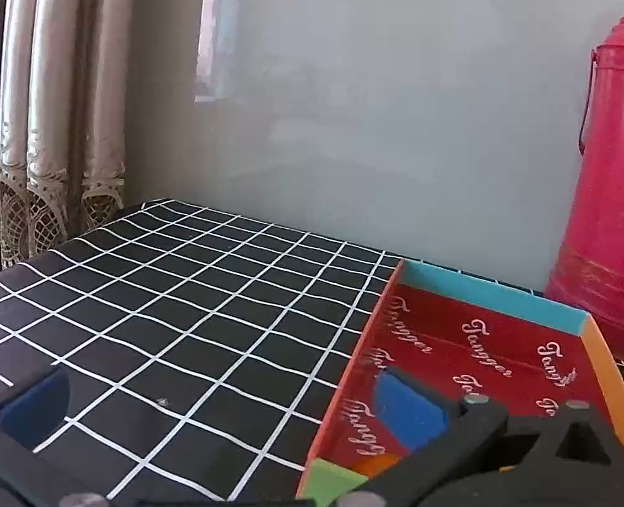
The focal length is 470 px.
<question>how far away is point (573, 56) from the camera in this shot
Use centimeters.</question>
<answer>45.5 cm.</answer>
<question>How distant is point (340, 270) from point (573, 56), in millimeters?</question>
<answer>376 mm.</answer>
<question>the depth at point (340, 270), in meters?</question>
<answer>0.470 m.</answer>
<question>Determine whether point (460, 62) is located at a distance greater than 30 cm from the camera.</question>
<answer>Yes.</answer>
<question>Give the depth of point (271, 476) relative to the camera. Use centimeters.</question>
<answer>20.8 cm.</answer>
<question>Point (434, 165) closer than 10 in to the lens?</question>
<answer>No.</answer>
